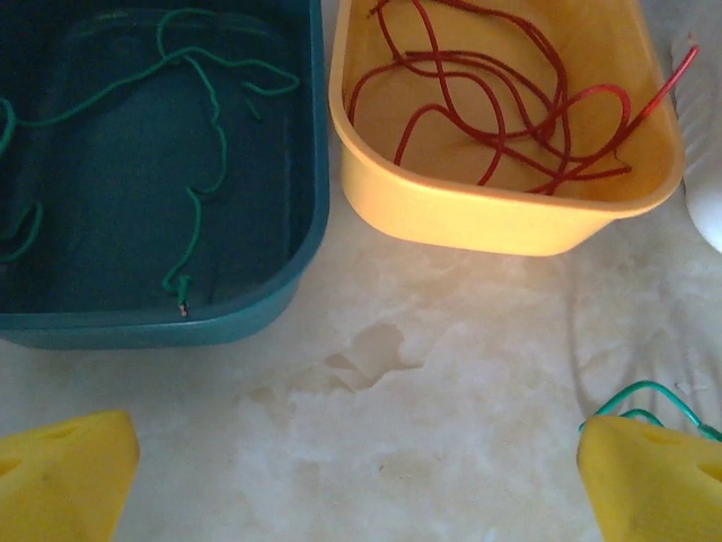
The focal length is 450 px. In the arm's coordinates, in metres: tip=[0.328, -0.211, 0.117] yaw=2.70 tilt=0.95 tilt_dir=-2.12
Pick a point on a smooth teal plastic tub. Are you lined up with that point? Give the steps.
Smooth teal plastic tub: pixel (108, 172)
Spot straight below the gripper: (319, 471)
Offset right in the picture: about -0.118 m
Offset up in the picture: about 0.141 m
Picture right, in the arm's axes = (cos(yaw), sin(yaw)) = (cos(2.70), sin(2.70)) = (-0.904, 0.427)
Picture up, in the arm's axes = (-sin(yaw), cos(yaw)) = (-0.427, -0.904)
Move = offset right * picture right + offset up * picture up = -0.118 * (-0.904, 0.427) + 0.141 * (-0.427, -0.904) = (0.046, -0.178) m
New position = tip + move = (0.328, -0.211) + (0.046, -0.178) = (0.374, -0.389) m
Distance to move = sqrt(0.046^2 + (-0.178)^2) = 0.184 m
Lined up (within 0.02 m)? 0.184 >= 0.02, so no
